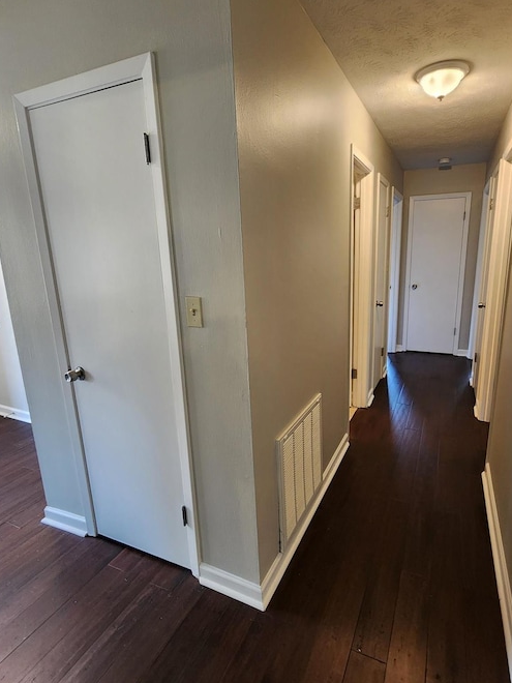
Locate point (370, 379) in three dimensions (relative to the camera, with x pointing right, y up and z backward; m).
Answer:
(1.12, -0.36, -3.49)

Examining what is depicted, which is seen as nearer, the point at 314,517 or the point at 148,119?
the point at 148,119

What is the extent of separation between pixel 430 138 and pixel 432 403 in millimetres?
2470

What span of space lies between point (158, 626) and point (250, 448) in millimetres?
818

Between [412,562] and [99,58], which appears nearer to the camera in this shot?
[99,58]

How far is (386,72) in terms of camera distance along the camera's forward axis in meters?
2.04

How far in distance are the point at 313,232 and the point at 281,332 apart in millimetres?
604

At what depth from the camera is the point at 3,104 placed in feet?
5.27

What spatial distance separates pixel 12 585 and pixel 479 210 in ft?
17.3

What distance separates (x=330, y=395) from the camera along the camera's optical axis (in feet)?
7.45

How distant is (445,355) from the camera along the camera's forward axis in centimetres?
473

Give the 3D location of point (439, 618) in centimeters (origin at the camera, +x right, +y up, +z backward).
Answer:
(73, -109, -143)

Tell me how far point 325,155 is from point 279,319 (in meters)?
1.00

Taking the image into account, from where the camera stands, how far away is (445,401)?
11.2 feet

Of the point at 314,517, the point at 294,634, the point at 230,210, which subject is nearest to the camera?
the point at 230,210

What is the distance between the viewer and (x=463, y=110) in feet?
8.35

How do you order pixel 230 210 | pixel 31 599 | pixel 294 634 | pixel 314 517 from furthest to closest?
pixel 314 517, pixel 31 599, pixel 294 634, pixel 230 210

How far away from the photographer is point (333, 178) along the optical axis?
2043 mm

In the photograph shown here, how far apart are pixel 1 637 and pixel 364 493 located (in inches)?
70.6

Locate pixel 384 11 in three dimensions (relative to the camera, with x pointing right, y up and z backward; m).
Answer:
(0.56, 1.42, -1.50)

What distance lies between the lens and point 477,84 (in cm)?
215

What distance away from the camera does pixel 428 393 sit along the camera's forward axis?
3.59 metres

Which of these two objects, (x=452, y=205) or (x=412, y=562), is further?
(x=452, y=205)
